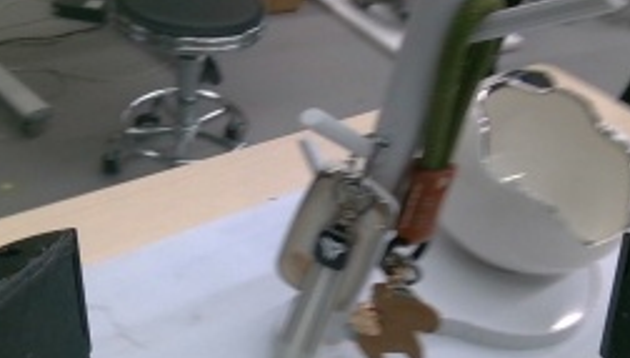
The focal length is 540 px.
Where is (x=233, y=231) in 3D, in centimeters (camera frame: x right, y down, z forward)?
(-5.5, 3.5, 36.0)

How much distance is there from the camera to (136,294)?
304mm

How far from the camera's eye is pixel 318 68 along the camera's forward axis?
6.354ft

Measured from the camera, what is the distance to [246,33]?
1.081 metres

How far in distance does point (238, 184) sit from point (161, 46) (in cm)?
70.0

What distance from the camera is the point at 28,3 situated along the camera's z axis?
1.934m

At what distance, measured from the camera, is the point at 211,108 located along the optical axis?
1.488 metres

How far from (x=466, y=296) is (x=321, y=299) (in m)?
0.135

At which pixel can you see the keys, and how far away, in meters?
(336, 234), 0.221 meters

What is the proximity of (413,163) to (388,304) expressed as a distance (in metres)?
0.074

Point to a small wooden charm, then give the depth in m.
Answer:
(396, 324), 0.258 m

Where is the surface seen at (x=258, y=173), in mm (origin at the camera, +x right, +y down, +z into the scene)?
(-46, -4, 438)

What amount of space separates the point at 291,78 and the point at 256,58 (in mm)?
166

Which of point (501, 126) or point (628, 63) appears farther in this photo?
point (628, 63)

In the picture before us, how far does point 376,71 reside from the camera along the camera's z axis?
2.006 m

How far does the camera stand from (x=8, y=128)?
138.0 centimetres

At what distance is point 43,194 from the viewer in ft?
4.013

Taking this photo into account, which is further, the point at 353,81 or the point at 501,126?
the point at 353,81

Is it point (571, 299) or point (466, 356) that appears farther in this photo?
point (571, 299)
